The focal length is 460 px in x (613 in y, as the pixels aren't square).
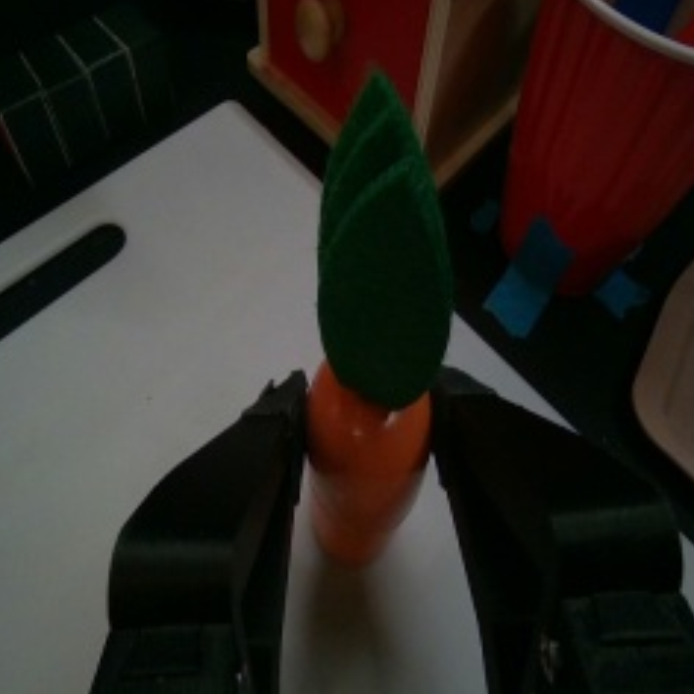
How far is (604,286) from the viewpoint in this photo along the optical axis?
0.264 m

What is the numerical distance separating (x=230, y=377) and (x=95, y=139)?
0.145 m

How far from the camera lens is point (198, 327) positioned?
230mm

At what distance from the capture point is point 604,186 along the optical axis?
0.201 m

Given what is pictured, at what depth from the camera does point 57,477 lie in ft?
0.628

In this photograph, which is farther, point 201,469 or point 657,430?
point 657,430

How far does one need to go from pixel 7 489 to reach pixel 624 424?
279mm

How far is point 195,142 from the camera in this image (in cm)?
29.2

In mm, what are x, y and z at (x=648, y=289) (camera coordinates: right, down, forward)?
(175, -25, 266)

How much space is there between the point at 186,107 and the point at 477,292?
21.2 centimetres

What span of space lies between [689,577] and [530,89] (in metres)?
0.174

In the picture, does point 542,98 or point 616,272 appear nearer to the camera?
point 542,98

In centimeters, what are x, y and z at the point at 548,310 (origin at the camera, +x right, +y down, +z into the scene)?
(11.1, -1.5, 25.4)

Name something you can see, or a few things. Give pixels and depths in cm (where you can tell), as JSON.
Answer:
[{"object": "carrot", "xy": [366, 410]}, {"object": "white sheet", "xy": [142, 351], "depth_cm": 22.1}, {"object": "red cup", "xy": [627, 116], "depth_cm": 17.7}]

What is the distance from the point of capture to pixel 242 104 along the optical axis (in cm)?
31.6

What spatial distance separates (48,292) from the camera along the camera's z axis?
0.761 feet

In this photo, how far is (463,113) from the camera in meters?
0.271
